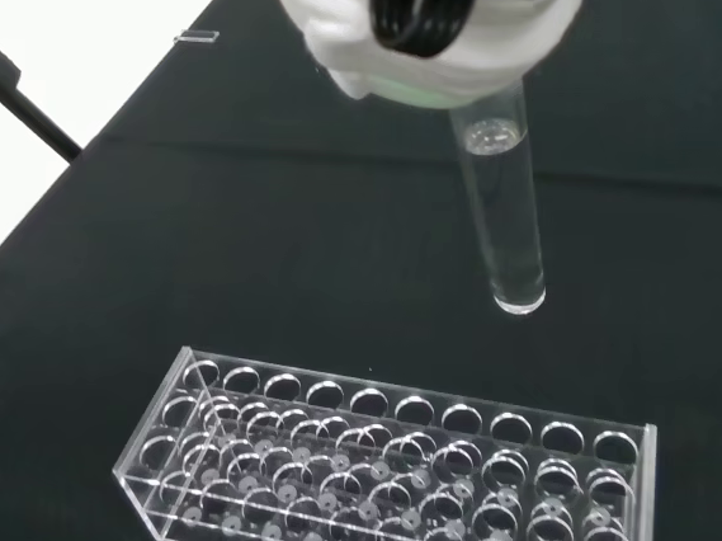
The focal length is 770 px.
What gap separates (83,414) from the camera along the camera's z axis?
0.499 m

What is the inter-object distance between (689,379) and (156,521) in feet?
1.060

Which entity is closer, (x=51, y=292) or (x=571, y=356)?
(x=571, y=356)

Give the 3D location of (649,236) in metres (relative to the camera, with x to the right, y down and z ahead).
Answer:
(0.207, -0.024, 0.562)

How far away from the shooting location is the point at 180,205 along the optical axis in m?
0.641

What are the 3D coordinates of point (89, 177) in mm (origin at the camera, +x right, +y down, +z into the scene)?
(-238, -82, 680)

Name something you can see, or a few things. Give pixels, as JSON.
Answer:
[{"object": "tube", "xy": [503, 219]}]

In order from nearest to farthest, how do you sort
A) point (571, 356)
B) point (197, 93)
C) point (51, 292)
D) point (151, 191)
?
point (571, 356)
point (51, 292)
point (151, 191)
point (197, 93)

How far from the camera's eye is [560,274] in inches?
21.46

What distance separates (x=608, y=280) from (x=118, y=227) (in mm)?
379

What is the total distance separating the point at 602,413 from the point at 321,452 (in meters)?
0.167

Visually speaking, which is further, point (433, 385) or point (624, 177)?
point (624, 177)

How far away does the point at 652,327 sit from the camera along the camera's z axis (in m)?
0.505

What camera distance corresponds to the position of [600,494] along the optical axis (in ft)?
1.388

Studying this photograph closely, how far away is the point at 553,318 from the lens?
518 mm

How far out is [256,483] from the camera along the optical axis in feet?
1.468

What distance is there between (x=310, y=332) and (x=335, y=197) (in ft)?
0.471

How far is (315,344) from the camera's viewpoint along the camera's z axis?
1.710 ft
